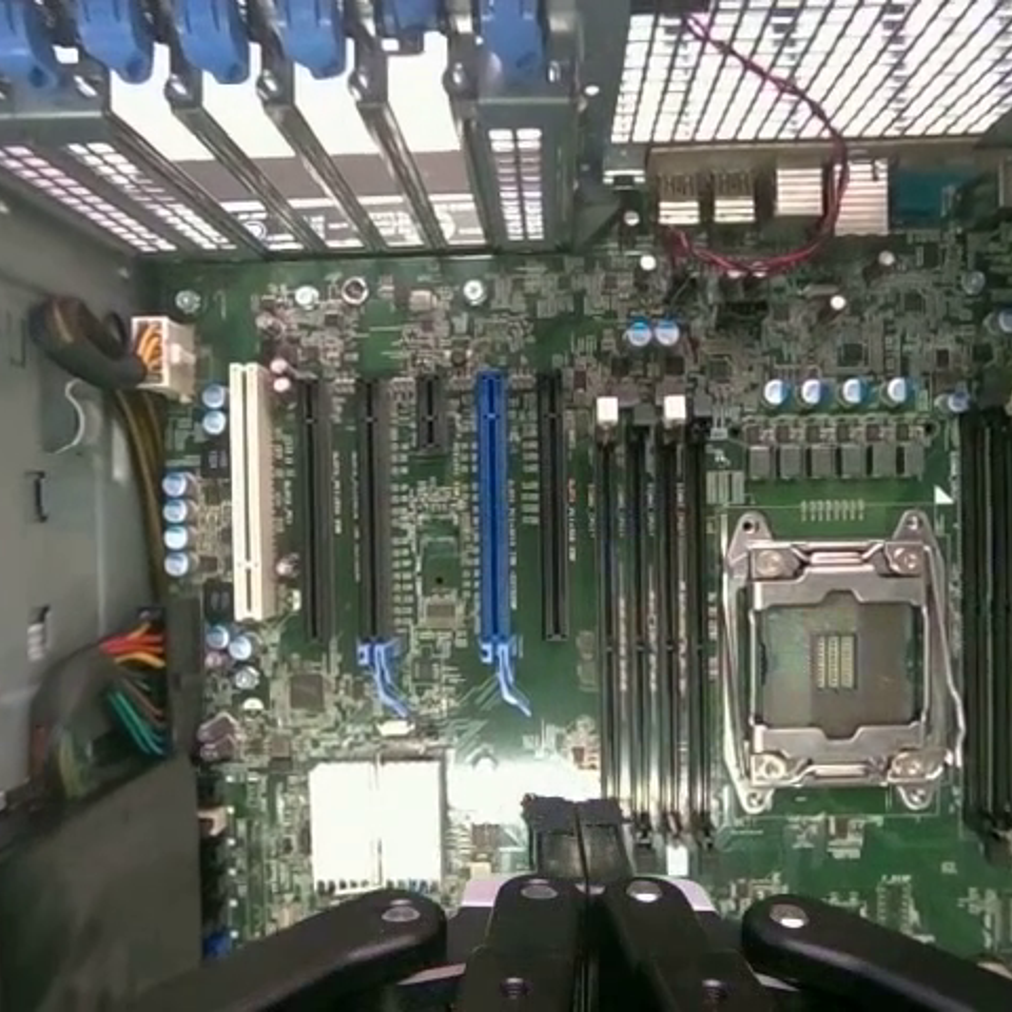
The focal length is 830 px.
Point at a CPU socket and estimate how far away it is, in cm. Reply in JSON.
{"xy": [840, 696], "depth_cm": 28.3}
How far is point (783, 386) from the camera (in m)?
0.280
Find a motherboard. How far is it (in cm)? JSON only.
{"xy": [717, 553], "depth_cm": 28.4}
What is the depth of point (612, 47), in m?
0.187
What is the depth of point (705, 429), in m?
0.277
